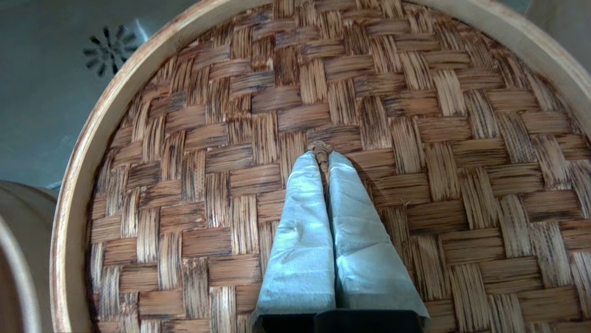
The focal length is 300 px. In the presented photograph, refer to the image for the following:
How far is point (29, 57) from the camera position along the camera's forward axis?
409mm

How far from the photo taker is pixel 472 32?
0.623 ft

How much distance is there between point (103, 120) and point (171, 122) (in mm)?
43

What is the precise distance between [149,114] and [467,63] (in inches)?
7.99

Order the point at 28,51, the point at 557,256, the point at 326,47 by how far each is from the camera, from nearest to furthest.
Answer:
1. the point at 557,256
2. the point at 326,47
3. the point at 28,51

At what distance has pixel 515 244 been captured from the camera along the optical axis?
14.4cm

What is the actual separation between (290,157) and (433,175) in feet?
0.26

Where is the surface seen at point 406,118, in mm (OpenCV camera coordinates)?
(62, -28, 170)

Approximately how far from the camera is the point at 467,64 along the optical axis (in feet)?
0.59

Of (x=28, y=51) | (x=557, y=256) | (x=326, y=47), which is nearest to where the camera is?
(x=557, y=256)

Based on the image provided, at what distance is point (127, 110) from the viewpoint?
7.88 inches

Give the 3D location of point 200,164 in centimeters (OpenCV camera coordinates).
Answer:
(-5.8, -0.2, 18.0)

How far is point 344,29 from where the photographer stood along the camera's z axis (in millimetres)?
197

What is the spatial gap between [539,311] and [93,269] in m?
0.23

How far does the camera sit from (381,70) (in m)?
0.18

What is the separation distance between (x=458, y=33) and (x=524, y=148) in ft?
0.28

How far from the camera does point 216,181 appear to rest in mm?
174

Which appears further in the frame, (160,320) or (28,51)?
(28,51)

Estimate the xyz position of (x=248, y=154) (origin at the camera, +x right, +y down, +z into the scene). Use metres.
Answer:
(-0.029, -0.008, 0.176)

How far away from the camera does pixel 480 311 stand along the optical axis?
13.9 cm

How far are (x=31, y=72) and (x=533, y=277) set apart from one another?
58.1 centimetres
